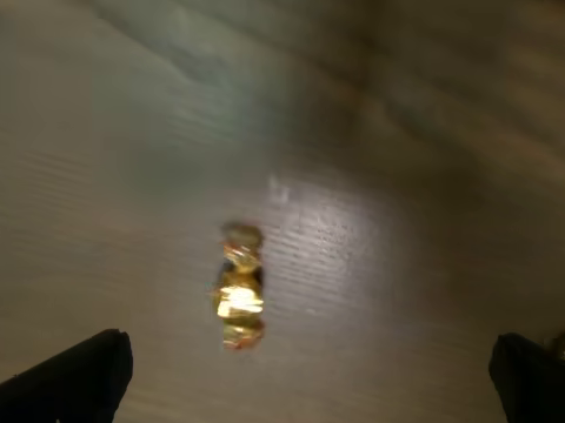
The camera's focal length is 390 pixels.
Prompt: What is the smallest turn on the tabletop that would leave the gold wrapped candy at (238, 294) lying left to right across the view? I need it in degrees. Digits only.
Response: 90

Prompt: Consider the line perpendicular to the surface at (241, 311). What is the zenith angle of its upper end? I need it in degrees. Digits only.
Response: 15

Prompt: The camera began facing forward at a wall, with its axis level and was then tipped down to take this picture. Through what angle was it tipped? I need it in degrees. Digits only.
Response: 70

